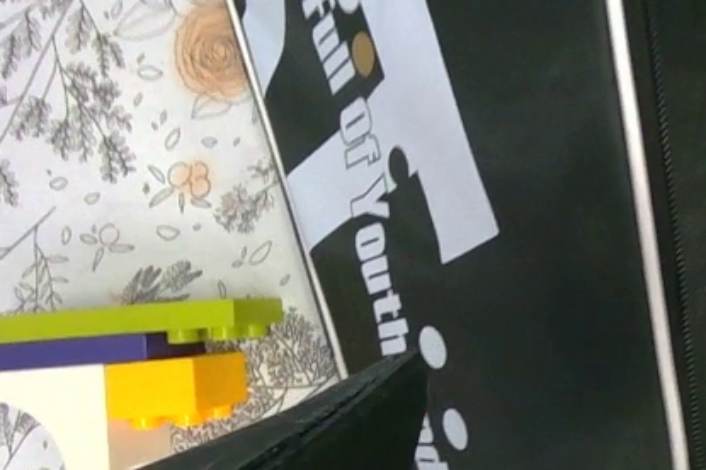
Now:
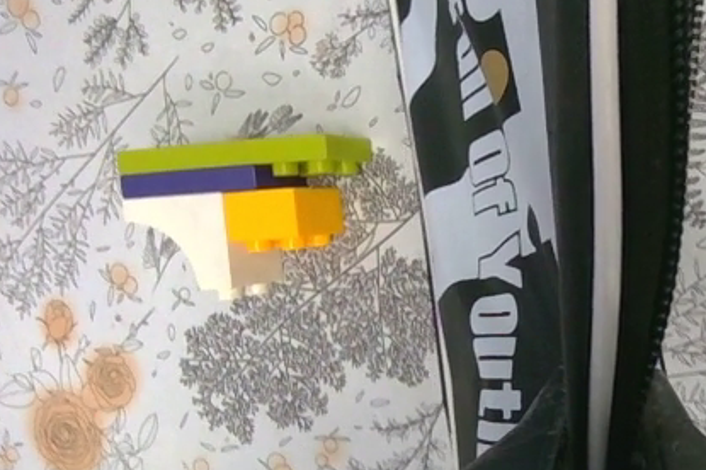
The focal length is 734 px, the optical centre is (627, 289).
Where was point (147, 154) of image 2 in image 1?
[10, 320]
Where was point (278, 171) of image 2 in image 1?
[173, 338]
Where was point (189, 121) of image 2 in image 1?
[64, 278]
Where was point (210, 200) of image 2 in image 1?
[88, 373]
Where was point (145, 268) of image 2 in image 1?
out of view
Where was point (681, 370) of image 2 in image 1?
out of view
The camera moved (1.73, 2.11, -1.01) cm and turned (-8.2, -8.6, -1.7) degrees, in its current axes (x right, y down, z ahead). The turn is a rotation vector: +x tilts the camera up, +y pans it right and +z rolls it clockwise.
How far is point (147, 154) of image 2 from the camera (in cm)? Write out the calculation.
Match in image 1: (10, 320)
Lens distortion: too large to triangulate
Depth: about 28.9 cm
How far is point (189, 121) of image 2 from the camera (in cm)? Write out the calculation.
Match in image 1: (64, 278)
Lens distortion: too large to triangulate
Depth: about 31.9 cm
